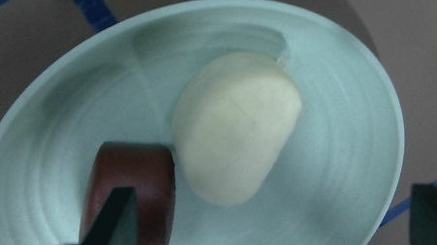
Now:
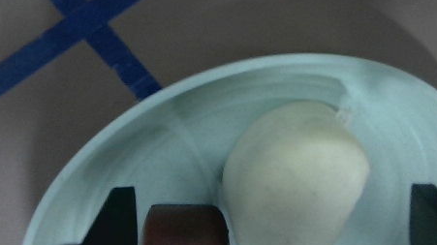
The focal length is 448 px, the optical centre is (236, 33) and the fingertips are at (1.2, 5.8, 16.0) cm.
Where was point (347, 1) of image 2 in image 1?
out of view
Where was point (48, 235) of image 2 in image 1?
[4, 161]
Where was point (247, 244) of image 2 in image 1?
[192, 167]
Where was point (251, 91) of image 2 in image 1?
[203, 38]
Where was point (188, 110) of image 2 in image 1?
[145, 51]
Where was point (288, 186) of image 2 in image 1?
[231, 114]
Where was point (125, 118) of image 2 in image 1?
[88, 44]
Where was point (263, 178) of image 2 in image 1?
[210, 107]
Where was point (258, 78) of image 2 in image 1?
[210, 25]
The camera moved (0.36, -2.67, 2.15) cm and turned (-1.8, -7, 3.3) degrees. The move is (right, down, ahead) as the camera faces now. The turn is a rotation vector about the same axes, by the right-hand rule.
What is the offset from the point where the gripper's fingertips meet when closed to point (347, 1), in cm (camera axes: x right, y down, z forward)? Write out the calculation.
In image 1: out of view, so can't triangulate
Depth by eye ~ 17.4 cm
Right of the camera = (x - centre x) * depth / focal length = (347 - 236) * 17.4 / 448 = 4.3 cm
Down from the camera = (y - centre y) * depth / focal length = (1 - 33) * 17.4 / 448 = -1.2 cm
From the fingertips = (right, down, depth) - fingertips = (4.3, -1.2, 17.4) - (1.2, 5.8, 16.0) = (3.1, -7.0, 1.4) cm
Between the fingers? no
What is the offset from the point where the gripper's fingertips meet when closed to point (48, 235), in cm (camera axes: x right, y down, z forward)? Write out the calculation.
In image 1: (4, 161)
Lens distortion: small
With the camera's turn undone = (4, 161) rotated by (1.8, 7, -3.3) degrees = (78, 151)
Shift in y = 151 - 235 = -84 px
Pixels from centre = 151 - 33 = 118 px
Depth = (focal length * move down - pixels from centre * move ahead) / shift = (448 * (-2.67) - 118 * 2.15) / (-84) = (-1196.16 - 253.7) / (-84) = -1449.86 / (-84) = 17.3 cm
Right of the camera = (x - centre x) * depth / focal length = (48 - 236) * 17.3 / 448 = -7.3 cm
Down from the camera = (y - centre y) * depth / focal length = (235 - 33) * 17.3 / 448 = 7.8 cm
From the fingertips = (right, down, depth) - fingertips = (-7.3, 7.8, 17.3) - (1.2, 5.8, 16.0) = (-8.5, 2.0, 1.3) cm
Between the fingers? no
